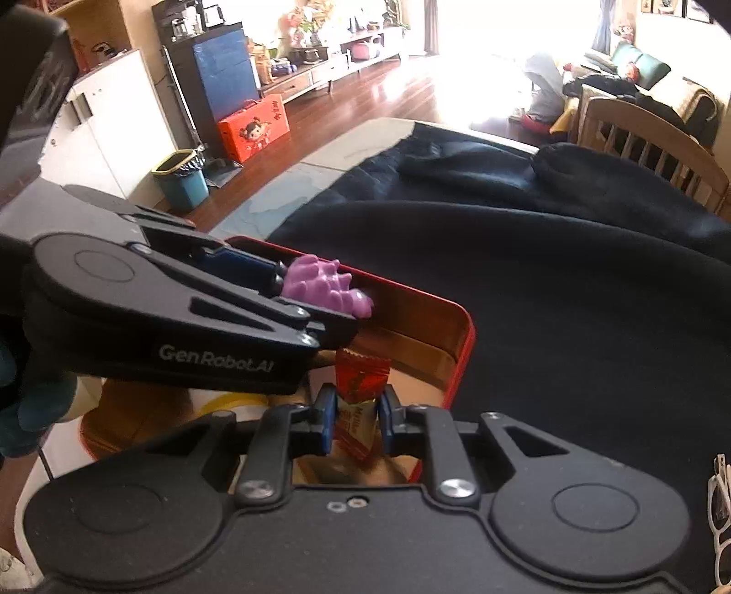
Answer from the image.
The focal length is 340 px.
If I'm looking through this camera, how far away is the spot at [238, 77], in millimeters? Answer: ~1643 millimeters
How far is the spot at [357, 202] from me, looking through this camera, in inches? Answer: ~11.7 inches
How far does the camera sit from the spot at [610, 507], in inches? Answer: ~1.7 inches
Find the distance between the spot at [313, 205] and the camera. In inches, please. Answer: ~13.2 inches
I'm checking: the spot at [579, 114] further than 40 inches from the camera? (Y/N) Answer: Y
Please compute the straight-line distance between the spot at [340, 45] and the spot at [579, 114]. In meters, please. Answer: ~2.312 meters
